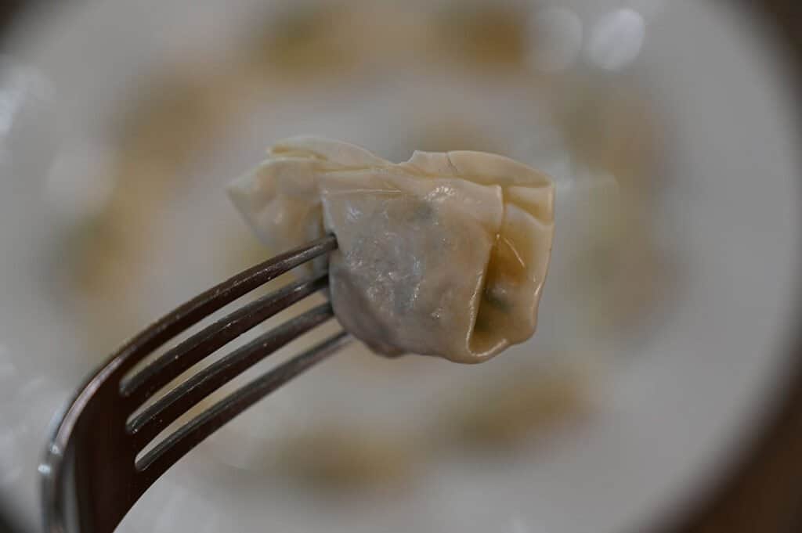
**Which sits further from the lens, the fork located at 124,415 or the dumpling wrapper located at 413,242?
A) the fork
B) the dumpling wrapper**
B) the dumpling wrapper

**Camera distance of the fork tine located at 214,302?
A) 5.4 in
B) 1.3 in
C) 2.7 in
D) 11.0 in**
A) 5.4 in

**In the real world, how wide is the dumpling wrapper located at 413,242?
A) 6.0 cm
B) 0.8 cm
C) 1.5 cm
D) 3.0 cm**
D) 3.0 cm

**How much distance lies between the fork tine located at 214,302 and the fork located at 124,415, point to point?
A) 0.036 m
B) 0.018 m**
B) 0.018 m

